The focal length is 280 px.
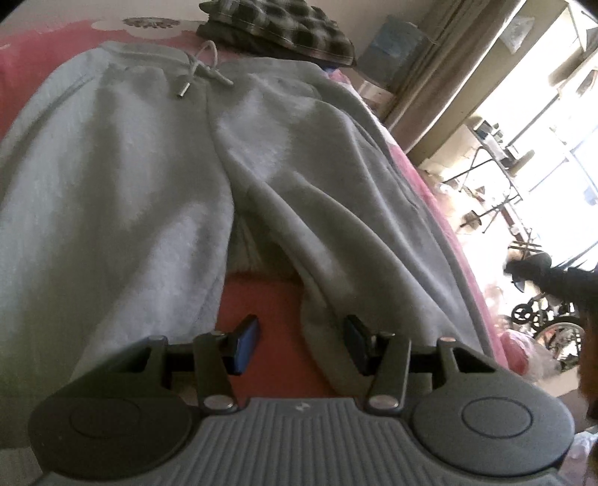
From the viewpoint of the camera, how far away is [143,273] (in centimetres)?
11.6

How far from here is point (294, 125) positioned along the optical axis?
22.7 cm

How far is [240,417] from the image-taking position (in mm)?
57

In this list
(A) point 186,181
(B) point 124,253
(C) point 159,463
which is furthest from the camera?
(A) point 186,181

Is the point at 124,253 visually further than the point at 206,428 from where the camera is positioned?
Yes

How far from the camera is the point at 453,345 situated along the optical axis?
0.279ft

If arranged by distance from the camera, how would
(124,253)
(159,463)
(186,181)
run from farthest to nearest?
(186,181), (124,253), (159,463)

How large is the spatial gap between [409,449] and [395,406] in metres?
0.015

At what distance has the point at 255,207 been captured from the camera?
0.555 feet

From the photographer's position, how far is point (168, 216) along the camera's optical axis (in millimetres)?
145

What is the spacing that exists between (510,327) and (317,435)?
1.755 metres

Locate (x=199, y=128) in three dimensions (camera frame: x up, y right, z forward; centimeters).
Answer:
(10.4, -8.4, 19.9)

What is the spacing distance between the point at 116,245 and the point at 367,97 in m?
1.495

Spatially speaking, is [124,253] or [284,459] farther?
[124,253]

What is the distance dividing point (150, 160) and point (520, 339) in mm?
1628

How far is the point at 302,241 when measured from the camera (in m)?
0.156

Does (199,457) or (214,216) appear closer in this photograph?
(199,457)

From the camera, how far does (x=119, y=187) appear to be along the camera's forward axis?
14.2cm

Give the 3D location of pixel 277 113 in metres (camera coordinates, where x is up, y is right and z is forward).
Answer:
(0.131, -0.022, 0.230)

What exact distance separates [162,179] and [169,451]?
162 mm

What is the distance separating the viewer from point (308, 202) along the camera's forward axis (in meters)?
0.179

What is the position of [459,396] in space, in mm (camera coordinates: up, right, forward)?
(-37, 42, 59)

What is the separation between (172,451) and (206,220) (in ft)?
0.426
